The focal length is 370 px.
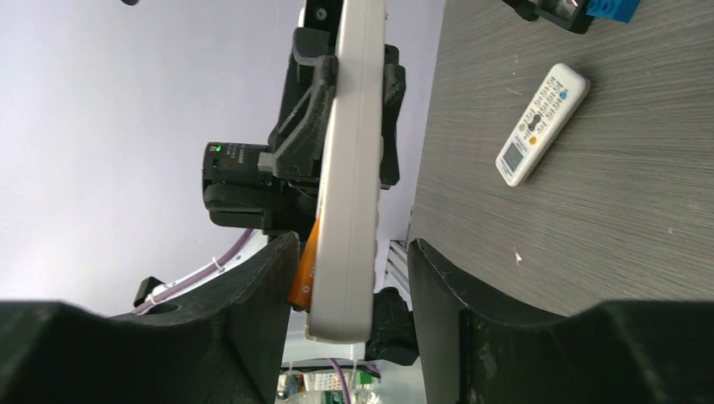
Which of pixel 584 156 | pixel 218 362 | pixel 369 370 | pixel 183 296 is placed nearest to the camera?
pixel 218 362

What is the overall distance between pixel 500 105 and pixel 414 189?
1.065ft

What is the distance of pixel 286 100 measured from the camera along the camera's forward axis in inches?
8.66

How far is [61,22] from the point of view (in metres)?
0.595

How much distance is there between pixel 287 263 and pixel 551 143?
1.123 ft

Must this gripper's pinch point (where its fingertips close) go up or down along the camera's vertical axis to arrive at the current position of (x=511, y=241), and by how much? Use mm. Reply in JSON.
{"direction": "down", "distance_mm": 28}

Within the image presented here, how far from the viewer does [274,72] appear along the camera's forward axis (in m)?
0.684

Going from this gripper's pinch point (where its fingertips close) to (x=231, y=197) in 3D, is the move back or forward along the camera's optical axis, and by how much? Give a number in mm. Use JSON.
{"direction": "forward", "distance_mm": 136}

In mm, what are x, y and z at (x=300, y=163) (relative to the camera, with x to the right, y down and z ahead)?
(-31, -21, 190)

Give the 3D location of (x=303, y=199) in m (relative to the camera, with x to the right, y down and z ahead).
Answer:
(-0.045, -0.003, 0.298)

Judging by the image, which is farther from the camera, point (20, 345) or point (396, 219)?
point (396, 219)

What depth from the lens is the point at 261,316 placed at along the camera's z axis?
0.303ft

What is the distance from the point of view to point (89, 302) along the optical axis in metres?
0.700

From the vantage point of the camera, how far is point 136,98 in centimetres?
64.3

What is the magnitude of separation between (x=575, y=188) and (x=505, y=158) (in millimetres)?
92

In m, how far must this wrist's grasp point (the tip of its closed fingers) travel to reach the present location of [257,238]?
0.231

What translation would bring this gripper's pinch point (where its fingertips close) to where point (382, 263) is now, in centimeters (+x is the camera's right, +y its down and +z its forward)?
(5.7, 12.0, 68.7)

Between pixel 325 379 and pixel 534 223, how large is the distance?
63.3cm

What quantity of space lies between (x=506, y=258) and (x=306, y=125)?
1.180 feet

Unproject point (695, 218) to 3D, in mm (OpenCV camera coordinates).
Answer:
(234, 11, 251)

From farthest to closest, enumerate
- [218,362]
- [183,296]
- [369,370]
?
1. [369,370]
2. [183,296]
3. [218,362]

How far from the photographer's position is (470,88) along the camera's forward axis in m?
0.552

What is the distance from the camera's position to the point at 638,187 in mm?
291

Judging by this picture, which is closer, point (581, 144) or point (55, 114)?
point (581, 144)

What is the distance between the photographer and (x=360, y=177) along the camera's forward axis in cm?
12.8

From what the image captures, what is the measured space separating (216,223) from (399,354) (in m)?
0.297

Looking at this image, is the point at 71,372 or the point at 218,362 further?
the point at 218,362
